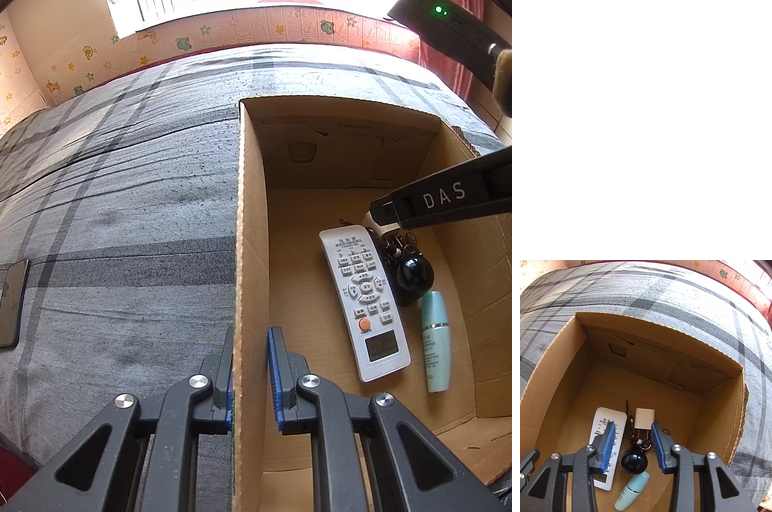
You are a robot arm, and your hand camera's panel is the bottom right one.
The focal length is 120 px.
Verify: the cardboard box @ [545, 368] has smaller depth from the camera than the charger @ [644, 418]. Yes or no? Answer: Yes
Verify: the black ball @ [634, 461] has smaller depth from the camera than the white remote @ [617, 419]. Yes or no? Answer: Yes
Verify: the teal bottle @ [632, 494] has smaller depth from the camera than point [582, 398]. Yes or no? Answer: Yes
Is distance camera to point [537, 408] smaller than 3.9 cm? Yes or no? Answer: No
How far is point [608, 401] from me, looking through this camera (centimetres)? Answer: 18.8 cm
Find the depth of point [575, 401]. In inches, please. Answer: 7.2 in
